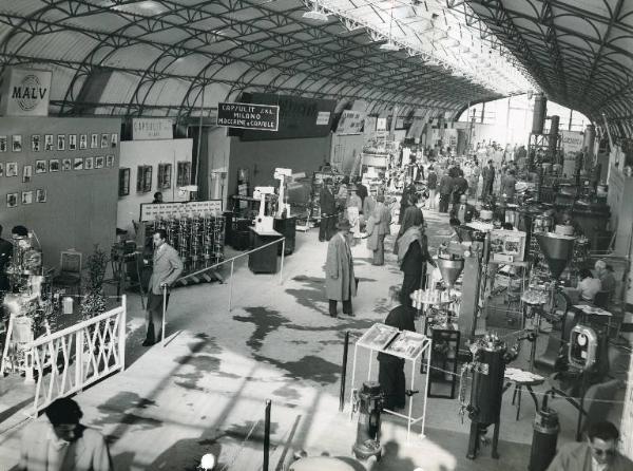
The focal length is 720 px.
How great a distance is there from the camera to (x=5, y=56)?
46.2ft

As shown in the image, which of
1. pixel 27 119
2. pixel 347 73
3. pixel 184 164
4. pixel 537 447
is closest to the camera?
pixel 537 447

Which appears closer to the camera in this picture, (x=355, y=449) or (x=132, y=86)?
(x=355, y=449)

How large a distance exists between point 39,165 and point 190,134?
9.67 m

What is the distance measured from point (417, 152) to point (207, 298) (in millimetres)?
27614

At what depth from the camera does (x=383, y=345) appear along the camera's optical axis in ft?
26.7

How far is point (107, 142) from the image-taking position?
55.7 ft

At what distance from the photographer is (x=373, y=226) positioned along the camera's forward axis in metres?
17.9

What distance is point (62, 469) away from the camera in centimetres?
500

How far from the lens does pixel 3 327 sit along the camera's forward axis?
9.92m

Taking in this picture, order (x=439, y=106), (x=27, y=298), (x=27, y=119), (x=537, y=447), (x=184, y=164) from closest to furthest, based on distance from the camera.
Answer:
(x=537, y=447)
(x=27, y=298)
(x=27, y=119)
(x=184, y=164)
(x=439, y=106)

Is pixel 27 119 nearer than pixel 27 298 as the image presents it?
No

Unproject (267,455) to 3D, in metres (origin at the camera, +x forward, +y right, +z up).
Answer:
(6.99, -0.47, -2.13)

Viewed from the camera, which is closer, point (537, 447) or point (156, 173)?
point (537, 447)

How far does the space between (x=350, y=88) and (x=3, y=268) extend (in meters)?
27.6

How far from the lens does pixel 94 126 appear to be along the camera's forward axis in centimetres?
1639

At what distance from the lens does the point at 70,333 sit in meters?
8.55

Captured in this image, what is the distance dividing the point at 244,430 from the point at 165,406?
1.15 metres

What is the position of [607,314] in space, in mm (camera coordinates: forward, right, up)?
(9992, 4017, -1086)

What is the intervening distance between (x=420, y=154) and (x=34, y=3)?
27928 millimetres

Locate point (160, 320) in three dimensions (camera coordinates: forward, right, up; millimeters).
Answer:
(11078, -2384, -1301)

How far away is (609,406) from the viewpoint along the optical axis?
7664 mm

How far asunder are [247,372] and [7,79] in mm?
7607
